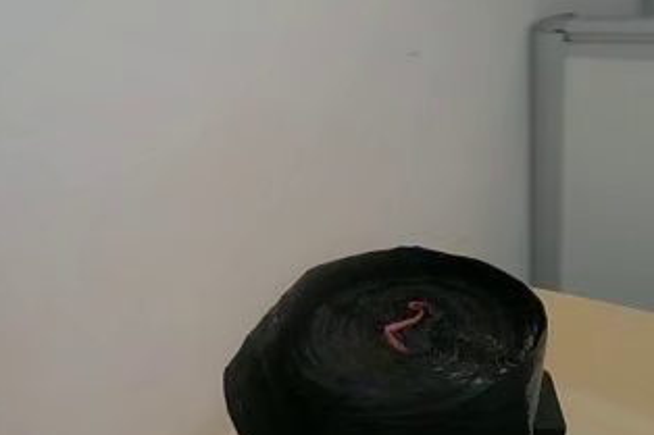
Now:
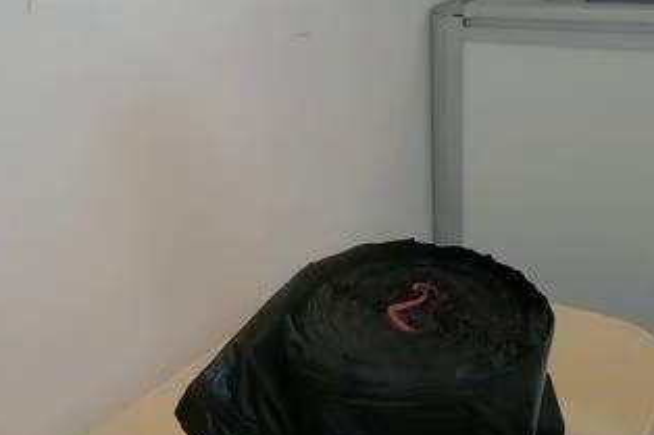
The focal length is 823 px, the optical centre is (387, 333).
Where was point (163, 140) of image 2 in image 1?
[285, 160]
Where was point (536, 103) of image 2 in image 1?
[637, 115]
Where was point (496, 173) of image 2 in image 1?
[595, 185]
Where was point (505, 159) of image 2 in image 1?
[604, 171]
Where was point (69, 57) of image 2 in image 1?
[205, 84]
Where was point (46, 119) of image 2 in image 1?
[184, 143]
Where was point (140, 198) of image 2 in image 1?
[263, 215]
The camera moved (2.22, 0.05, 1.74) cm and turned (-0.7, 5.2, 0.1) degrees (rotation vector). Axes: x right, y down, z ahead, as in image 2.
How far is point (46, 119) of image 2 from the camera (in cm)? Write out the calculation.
Same point in image 1: (184, 143)
Lens distortion: small
Without the rotation = (184, 143) rotated by (0.7, -5.2, -0.1) degrees = (102, 127)
Shift in x = 102 − 46 = 56 px
Pixels from centre = 102 − 387 = -285 px
Depth = (focal length × move right − pixels from centre × move ahead) / shift = (823 × 2.22 − (-285) × 1.74) / 56 = (1827.06 − (-495.9)) / 56 = 2322.96 / 56 = 41.5 cm
